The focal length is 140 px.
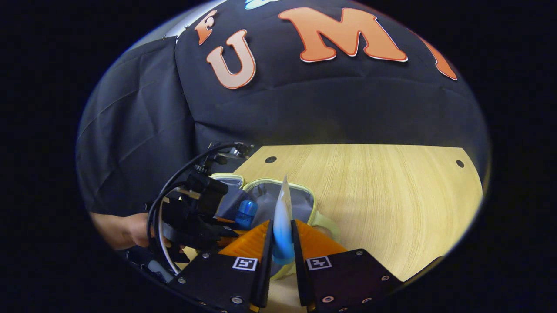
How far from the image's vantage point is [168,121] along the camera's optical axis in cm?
58.4

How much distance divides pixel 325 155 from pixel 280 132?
0.23m

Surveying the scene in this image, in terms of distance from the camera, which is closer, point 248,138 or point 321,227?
point 321,227

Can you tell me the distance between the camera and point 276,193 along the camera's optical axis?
1.301ft

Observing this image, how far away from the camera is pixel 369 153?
0.45 meters

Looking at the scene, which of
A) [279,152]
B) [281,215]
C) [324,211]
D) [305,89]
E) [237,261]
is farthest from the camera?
[279,152]

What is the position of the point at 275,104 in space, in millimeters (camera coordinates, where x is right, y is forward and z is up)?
(-19, 521, 257)

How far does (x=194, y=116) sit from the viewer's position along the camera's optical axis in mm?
740

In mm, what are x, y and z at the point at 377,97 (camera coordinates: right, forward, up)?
(321, 327, 235)

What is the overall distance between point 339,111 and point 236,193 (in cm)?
46.0

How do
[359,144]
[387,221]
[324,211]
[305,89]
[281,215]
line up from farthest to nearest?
[359,144] → [305,89] → [324,211] → [387,221] → [281,215]

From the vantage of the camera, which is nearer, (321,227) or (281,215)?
(281,215)

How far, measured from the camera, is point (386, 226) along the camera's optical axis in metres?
0.21

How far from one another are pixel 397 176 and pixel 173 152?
1074 millimetres

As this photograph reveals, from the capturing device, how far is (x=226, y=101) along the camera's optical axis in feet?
1.93

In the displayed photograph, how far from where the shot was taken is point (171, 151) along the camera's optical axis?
0.66 metres

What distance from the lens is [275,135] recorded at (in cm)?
64.4

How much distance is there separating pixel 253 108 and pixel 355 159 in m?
0.48

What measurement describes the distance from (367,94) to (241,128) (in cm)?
59.3

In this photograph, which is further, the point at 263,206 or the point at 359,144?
the point at 359,144

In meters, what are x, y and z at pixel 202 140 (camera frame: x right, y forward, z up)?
(-0.479, 0.752, 0.142)

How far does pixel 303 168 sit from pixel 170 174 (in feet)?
2.96

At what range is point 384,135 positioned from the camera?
16.36 inches
